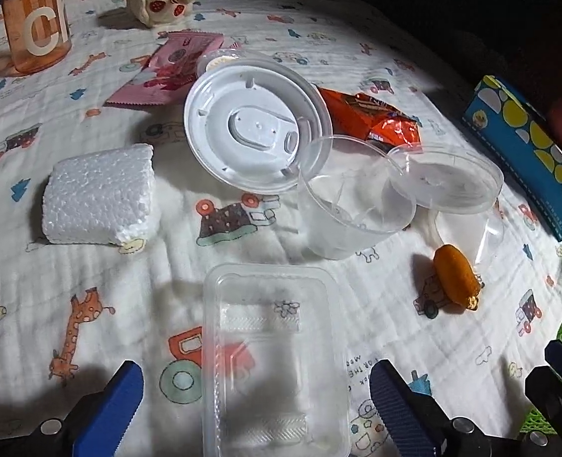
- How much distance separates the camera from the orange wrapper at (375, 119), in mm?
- Approximately 226 mm.
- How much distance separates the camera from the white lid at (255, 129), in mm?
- Approximately 192 mm.
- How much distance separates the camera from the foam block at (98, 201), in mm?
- Approximately 136 mm.
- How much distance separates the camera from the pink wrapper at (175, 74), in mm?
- Approximately 228 mm.
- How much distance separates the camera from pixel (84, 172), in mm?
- Approximately 141 mm.
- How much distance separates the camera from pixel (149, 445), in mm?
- Approximately 100 mm.
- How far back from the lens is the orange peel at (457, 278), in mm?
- 169 mm.
